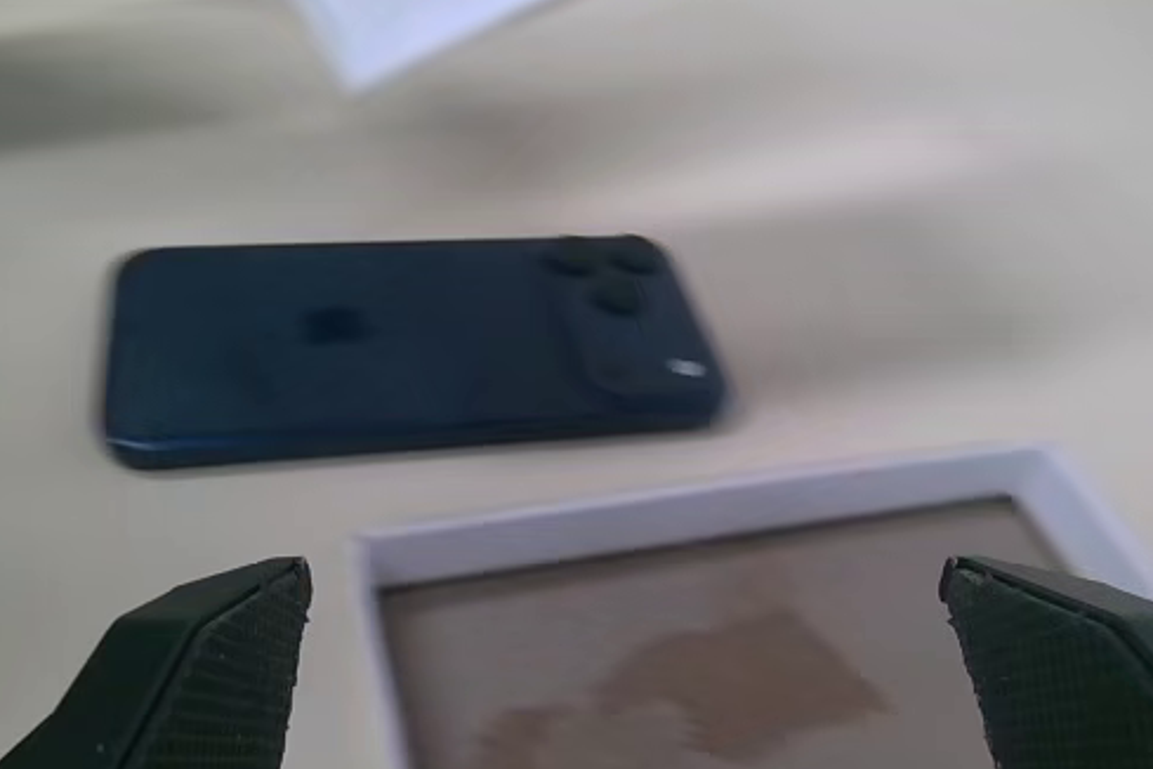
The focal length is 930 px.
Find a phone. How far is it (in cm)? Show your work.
Pixel: (305, 350)
Endpoints: (108, 361), (704, 328)
Span in the image = √((704 − 108)² + (361 − 328)²) = 597 px
Actual span ≈ 15.5 cm
Depth = focal length × actual span / span in the image = 930 × 15.5 / 597 = 24.1 cm
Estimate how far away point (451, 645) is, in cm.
19.4
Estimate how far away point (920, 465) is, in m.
0.227
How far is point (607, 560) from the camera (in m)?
0.212
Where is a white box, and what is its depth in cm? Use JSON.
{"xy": [1085, 536], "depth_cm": 22.2}
